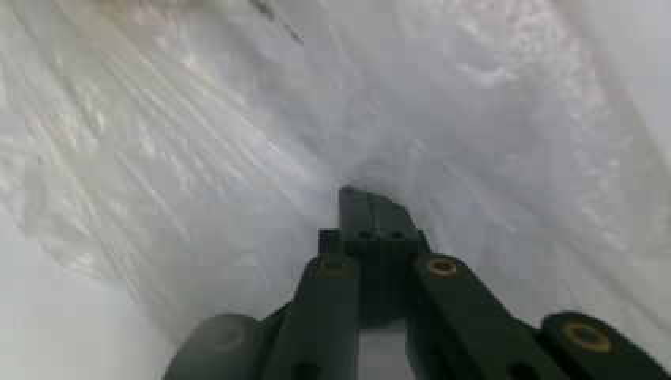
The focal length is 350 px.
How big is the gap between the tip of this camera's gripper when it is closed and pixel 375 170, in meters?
0.024

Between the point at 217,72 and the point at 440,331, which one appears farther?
the point at 217,72

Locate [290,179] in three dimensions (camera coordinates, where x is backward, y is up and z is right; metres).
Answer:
(-0.143, 0.004, -0.018)

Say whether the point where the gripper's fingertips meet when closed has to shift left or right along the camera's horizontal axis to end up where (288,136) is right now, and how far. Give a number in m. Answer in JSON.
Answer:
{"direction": "left", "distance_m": 0.029}

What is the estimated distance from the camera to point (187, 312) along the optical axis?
5.95 inches

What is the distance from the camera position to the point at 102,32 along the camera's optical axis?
0.447 ft

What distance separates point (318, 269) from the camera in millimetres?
69

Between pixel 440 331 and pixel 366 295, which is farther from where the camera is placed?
pixel 366 295

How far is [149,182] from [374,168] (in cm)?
9.5

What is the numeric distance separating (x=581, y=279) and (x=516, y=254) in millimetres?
22

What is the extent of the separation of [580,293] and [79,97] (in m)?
0.203

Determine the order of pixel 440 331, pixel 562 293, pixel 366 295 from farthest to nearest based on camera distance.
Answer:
pixel 562 293 > pixel 366 295 > pixel 440 331

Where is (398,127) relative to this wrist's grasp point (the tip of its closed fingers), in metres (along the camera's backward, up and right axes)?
(-0.015, 0.030, 0.015)

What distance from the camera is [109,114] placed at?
141mm

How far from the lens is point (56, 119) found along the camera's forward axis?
142mm

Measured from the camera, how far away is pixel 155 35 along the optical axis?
13.9 cm

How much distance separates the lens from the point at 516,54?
0.398 ft

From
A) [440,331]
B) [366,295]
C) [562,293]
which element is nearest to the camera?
[440,331]

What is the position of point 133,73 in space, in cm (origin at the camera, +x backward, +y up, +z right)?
(-13.8, 4.7, -8.1)

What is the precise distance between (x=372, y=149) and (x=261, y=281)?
7.0 centimetres

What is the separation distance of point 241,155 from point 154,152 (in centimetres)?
3.6

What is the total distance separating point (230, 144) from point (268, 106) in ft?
0.075

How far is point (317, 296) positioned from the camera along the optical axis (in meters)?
0.061

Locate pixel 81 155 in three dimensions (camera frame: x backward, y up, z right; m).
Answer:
(-0.146, 0.014, -0.108)

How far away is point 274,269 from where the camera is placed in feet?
0.461

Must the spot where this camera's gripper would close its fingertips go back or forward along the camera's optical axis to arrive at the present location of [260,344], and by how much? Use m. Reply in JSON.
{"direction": "back", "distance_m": 0.059}
